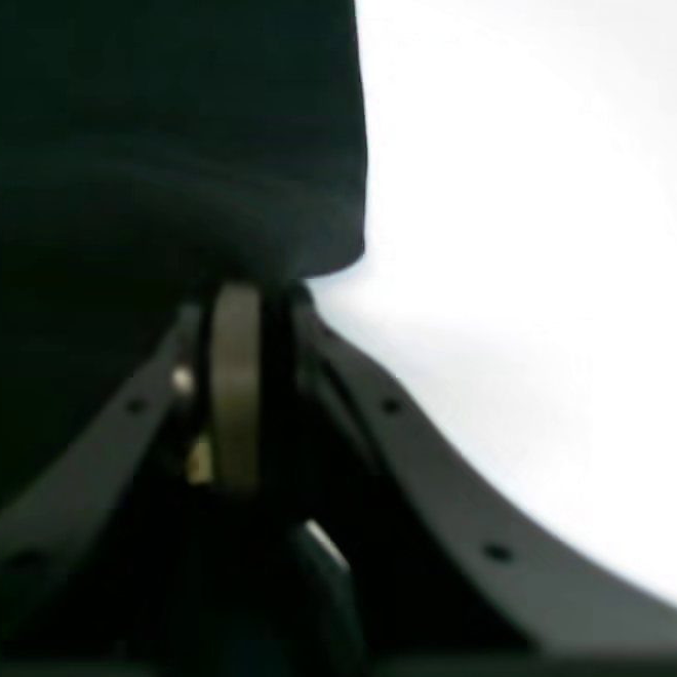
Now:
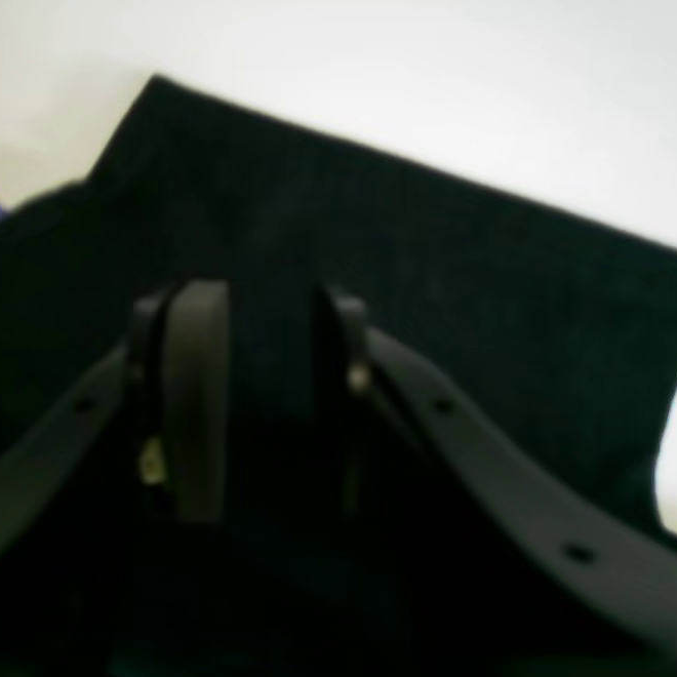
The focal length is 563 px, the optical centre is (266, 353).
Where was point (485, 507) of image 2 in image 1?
on the gripper
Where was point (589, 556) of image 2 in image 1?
on the gripper
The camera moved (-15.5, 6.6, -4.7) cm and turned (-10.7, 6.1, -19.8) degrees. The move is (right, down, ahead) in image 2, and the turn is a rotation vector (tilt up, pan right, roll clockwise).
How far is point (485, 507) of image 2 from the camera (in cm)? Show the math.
Same point in image 1: it moves with the camera, so can't triangulate
Depth ≈ 6.3 cm
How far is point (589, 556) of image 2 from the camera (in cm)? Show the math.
Same point in image 1: it moves with the camera, so can't triangulate
Depth ≈ 5.7 cm
